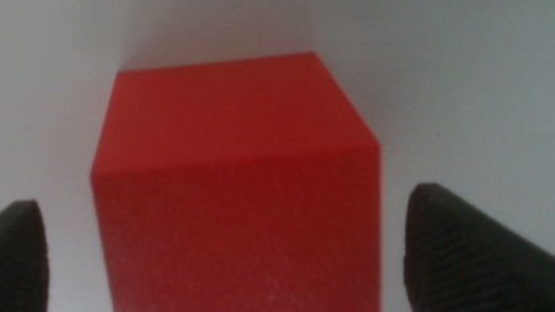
**Does the red cube at column 236, row 185 lie closer than 5.3 cm to the tips of the claw? Reply YES or NO.**
YES

